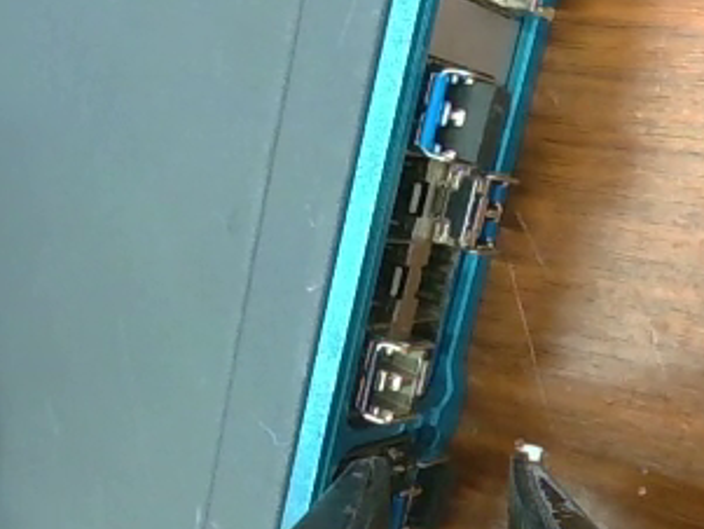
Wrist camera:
range the surface at (x=543, y=29) to the surface at (x=118, y=319) - 91 mm
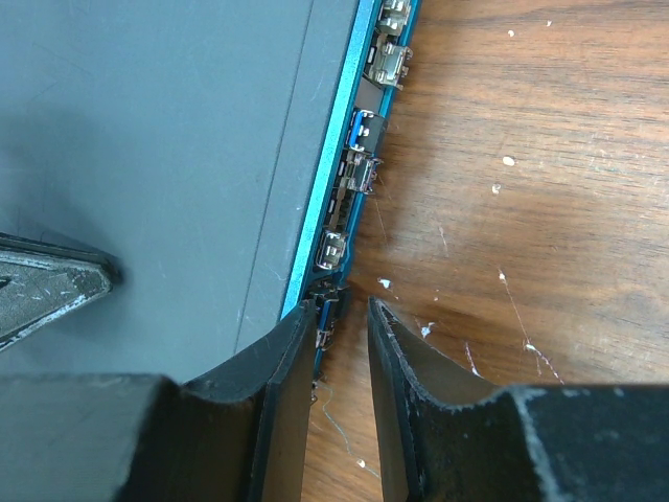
range the surface at (x=417, y=175) to the surface at (x=178, y=117) - 95 mm
